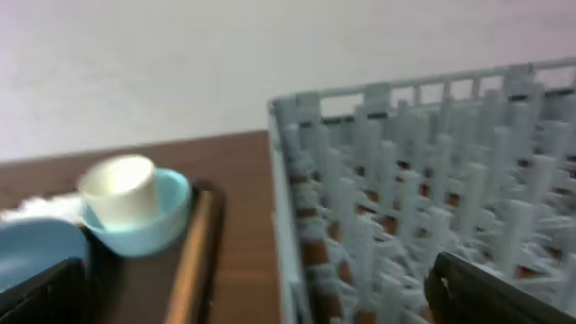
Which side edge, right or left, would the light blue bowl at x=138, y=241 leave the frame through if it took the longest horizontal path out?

Right

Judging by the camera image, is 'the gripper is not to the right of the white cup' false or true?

False

